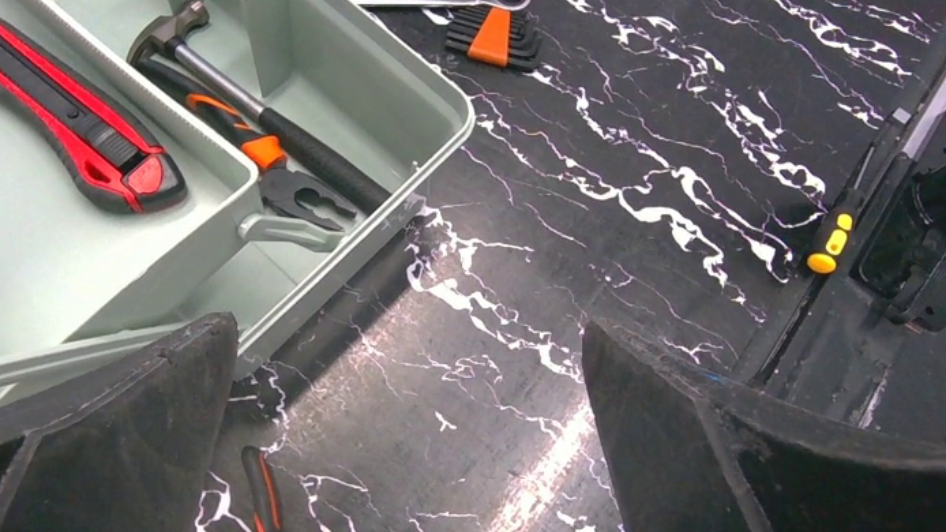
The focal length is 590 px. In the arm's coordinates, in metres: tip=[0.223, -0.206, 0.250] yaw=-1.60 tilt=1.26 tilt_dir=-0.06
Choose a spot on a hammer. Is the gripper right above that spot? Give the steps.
Hammer: at (258, 115)
Going straight down, the gripper lands at: (378, 426)
Gap right in the image ~ -0.091 m
Gap up in the image ~ 0.212 m
Image right, in the arm's axes = (cos(yaw), sin(yaw)) = (cos(-1.60), sin(-1.60)) = (-0.029, -1.000)
Image up, in the arm's axes = (-sin(yaw), cos(yaw)) = (1.000, -0.029)
Move = gap right * image right + gap up * image up = -0.091 * (-0.029, -1.000) + 0.212 * (1.000, -0.029) = (0.215, 0.085) m
Goal = tip + move = (0.223, -0.206) + (0.215, 0.085) = (0.438, -0.121) m
Distance to move = sqrt(0.215**2 + 0.085**2) = 0.231 m
Lined up (within 0.02 m)? 0.231 >= 0.02, so no
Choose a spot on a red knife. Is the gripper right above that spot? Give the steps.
Red knife: at (52, 115)
Going straight down, the gripper lands at: (378, 426)
Gap right in the image ~ -0.155 m
Gap up in the image ~ 0.119 m
Image right, in the arm's axes = (cos(yaw), sin(yaw)) = (cos(-1.60), sin(-1.60)) = (-0.029, -1.000)
Image up, in the arm's axes = (-sin(yaw), cos(yaw)) = (1.000, -0.029)
Move = gap right * image right + gap up * image up = -0.155 * (-0.029, -1.000) + 0.119 * (1.000, -0.029) = (0.123, 0.152) m
Goal = tip + move = (0.223, -0.206) + (0.123, 0.152) = (0.346, -0.054) m
Distance to move = sqrt(0.123**2 + 0.152**2) = 0.196 m
Lined up (within 0.02 m)? 0.196 >= 0.02, so no
